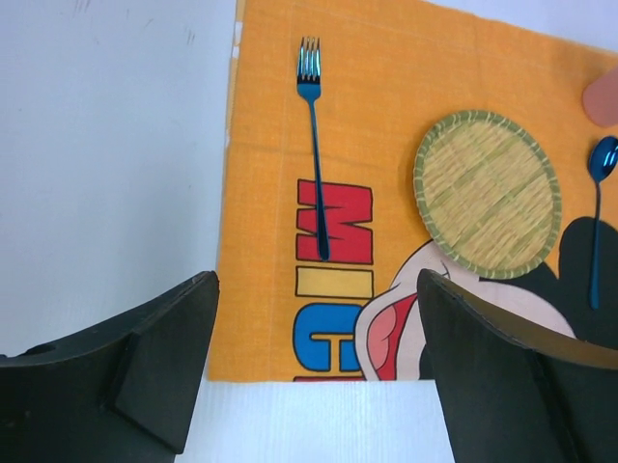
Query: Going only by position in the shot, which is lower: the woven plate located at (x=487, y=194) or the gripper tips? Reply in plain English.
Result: In the shot, the gripper tips appear lower than the woven plate located at (x=487, y=194).
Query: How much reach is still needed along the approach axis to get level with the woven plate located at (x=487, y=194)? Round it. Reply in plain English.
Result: Estimated 21 centimeters.
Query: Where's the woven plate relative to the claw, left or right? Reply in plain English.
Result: Hmm, right.
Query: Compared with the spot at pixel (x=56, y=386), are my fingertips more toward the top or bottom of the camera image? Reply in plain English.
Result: The fingertips are closer to the top edge than the spot at pixel (x=56, y=386).
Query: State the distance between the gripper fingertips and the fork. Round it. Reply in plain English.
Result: My estimate: 24 centimeters.
